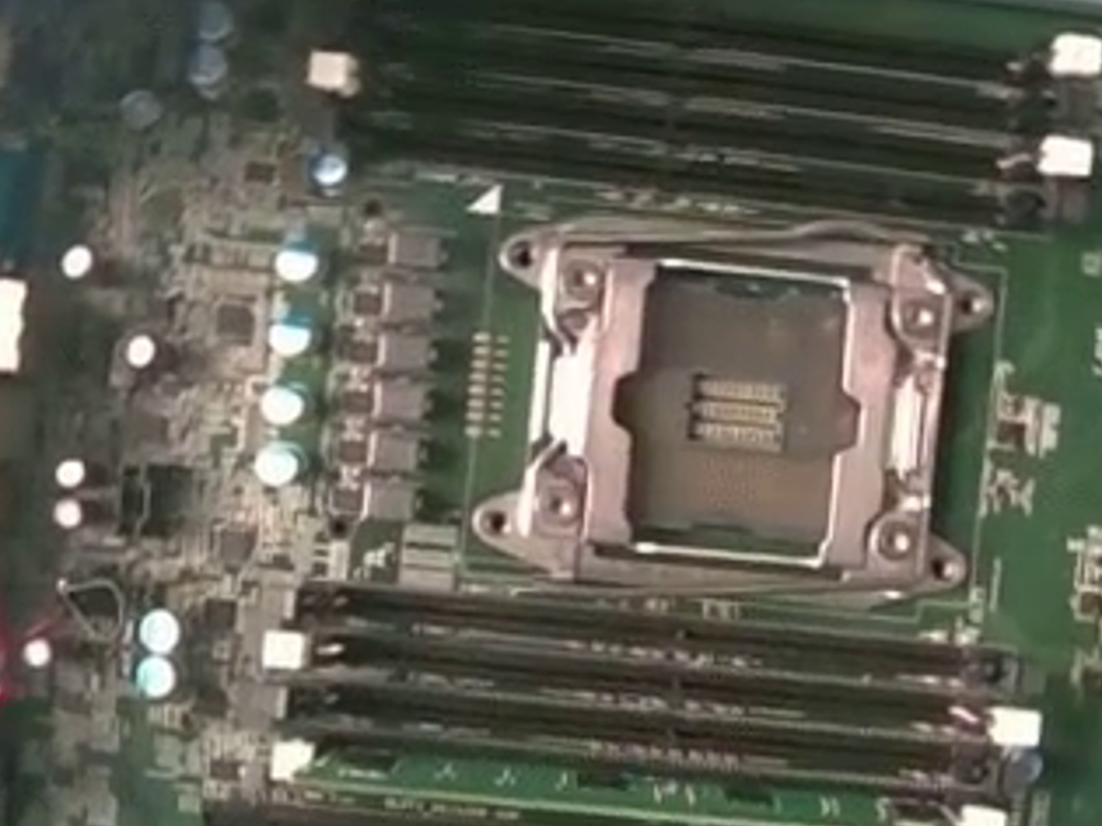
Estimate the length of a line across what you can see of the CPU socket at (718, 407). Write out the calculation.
True size ≈ 8.5 cm
Edges: (533, 397), (938, 419)
Size in the image = √((938 - 533)² + (419 - 397)²) = 406 px
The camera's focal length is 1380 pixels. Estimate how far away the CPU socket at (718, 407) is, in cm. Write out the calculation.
Depth = focal length · true size / size in the image = 1380 · 8.5 / 406 = 28.9 cm
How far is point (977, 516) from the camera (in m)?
0.297
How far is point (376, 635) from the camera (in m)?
0.290
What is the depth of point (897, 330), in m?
0.290
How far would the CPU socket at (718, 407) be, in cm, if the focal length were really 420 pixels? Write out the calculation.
Depth = focal length · true size / size in the image = 420 · 8.5 / 406 = 8.8 cm
